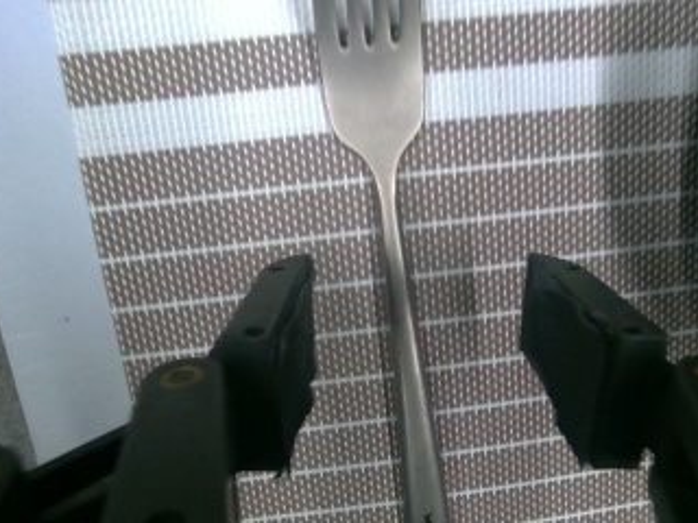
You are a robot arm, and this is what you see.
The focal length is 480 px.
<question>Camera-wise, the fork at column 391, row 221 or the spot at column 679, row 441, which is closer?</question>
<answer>spot at column 679, row 441</answer>
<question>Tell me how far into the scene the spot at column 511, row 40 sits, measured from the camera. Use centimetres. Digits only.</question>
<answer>11.0</answer>
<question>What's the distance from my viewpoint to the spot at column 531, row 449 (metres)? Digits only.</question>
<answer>0.133</answer>
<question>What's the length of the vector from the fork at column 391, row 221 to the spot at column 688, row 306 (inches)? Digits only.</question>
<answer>3.4</answer>
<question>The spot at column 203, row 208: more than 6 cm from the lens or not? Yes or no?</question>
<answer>Yes.</answer>
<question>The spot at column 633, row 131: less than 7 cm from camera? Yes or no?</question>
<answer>No.</answer>
